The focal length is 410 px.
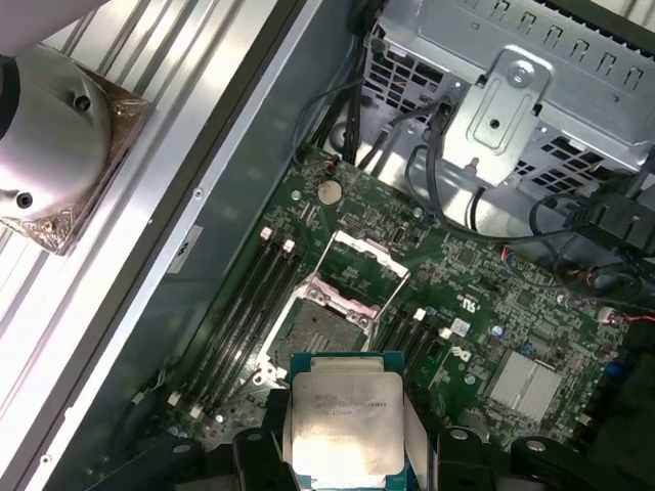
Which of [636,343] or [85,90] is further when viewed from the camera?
[85,90]

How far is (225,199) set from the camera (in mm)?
241

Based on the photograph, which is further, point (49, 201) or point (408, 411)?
point (49, 201)

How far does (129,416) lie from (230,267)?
0.129m

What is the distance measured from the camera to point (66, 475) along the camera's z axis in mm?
226

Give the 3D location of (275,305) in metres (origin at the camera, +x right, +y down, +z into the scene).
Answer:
(-0.039, 0.044, 0.325)

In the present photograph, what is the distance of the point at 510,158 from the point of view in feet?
0.829

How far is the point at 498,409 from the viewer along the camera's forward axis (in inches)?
12.61

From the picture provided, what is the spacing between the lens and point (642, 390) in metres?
0.284

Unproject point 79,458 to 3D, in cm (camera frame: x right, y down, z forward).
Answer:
(-14.5, 12.3, 23.7)

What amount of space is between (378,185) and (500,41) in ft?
0.433

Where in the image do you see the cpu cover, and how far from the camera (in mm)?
(358,268), 331 mm

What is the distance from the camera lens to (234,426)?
324 millimetres

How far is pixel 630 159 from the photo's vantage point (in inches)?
10.01

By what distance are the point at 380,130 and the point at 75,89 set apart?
10.18 inches

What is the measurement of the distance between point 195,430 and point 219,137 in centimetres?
24.6

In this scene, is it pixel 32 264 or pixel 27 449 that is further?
pixel 32 264

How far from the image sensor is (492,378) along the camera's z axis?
0.320 m
